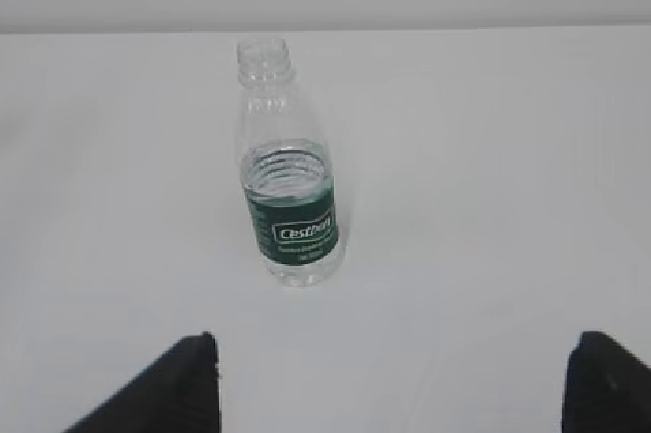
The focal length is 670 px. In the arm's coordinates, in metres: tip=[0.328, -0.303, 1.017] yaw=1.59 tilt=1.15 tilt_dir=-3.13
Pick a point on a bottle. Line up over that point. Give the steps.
Bottle: pixel (282, 149)
Spot straight below the gripper: below the picture
Error right in the picture ≈ -0.055 m
Error up in the picture ≈ 0.238 m
Picture right, in the arm's axes = (cos(yaw), sin(yaw)) = (cos(1.59), sin(1.59)) = (-0.019, 1.000)
Picture up, in the arm's axes = (-sin(yaw), cos(yaw)) = (-1.000, -0.019)
Move = error right * picture right + error up * picture up = -0.055 * (-0.019, 1.000) + 0.238 * (-1.000, -0.019) = (-0.237, -0.060) m
Target = tip + move = (0.328, -0.303) + (-0.237, -0.060) = (0.091, -0.363) m
Length of the move = sqrt((-0.237)^2 + (-0.060)^2) = 0.244 m
Already lined up (within 0.02 m)? 0.244 >= 0.02, so no
